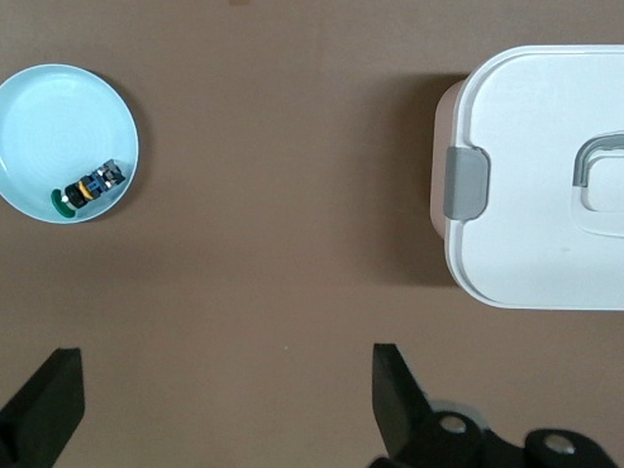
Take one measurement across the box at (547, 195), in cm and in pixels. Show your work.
Physical size ≈ 23.7 cm
Endpoints: (547, 46), (547, 309)
Size in pixels = 309 - 46 = 263 px
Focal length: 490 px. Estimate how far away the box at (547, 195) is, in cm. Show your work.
Distance = focal length * physical size / size in pixels = 490 * 23.7 / 263 = 44.2 cm
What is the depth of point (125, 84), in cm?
57.2
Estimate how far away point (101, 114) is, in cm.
57.4
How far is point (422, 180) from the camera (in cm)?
58.5
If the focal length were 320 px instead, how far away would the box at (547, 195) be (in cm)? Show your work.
Distance = focal length * physical size / size in pixels = 320 * 23.7 / 263 = 28.8 cm
